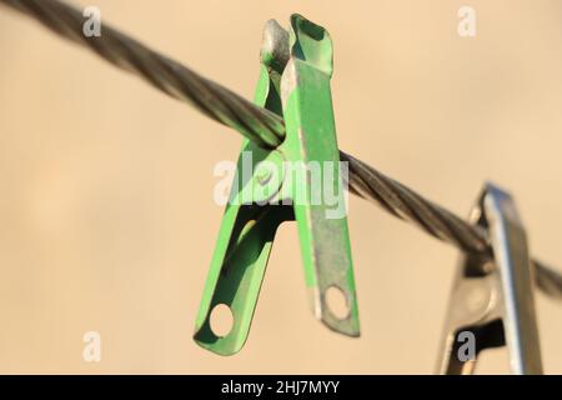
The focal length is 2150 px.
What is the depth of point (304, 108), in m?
0.388
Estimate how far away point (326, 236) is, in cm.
36.9
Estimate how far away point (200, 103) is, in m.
0.377
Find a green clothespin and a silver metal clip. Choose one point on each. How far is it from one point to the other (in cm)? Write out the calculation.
Green clothespin: pixel (286, 193), depth ≈ 38.2 cm
Silver metal clip: pixel (493, 294), depth ≈ 38.5 cm
Offset across the image ≈ 4.1 cm
Depth offset = 38.5 − 38.2 = 0.3 cm
Total distance = √(offset across the image² + depth offset²) = √(4.1² + 0.3²) = 4.1 cm
